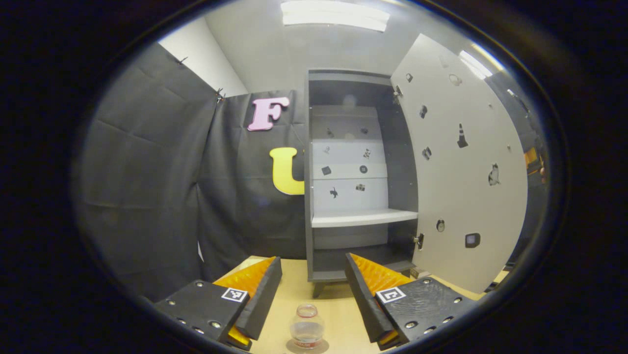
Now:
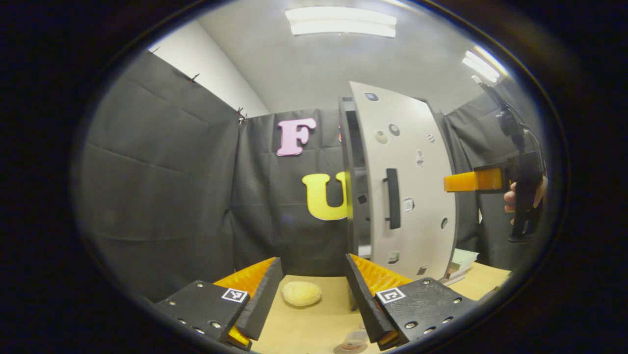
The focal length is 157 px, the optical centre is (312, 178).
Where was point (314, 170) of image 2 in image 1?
[282, 144]
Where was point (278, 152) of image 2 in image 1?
[249, 127]
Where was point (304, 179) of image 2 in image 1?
[271, 152]
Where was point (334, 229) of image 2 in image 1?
[298, 204]
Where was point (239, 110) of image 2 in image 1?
[219, 90]
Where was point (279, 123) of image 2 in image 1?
[254, 101]
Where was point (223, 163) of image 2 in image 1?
[196, 138]
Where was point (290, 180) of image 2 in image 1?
[258, 153]
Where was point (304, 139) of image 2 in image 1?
[275, 116]
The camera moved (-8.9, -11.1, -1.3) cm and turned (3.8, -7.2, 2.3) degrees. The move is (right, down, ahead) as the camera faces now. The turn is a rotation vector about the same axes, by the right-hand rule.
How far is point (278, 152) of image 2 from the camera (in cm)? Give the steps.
Same point in image 1: (249, 127)
Lens distortion: too large to triangulate
Estimated depth ≈ 104.8 cm
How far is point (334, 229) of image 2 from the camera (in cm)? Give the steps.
Same point in image 1: (298, 204)
Lens distortion: too large to triangulate
Estimated depth ≈ 84.2 cm
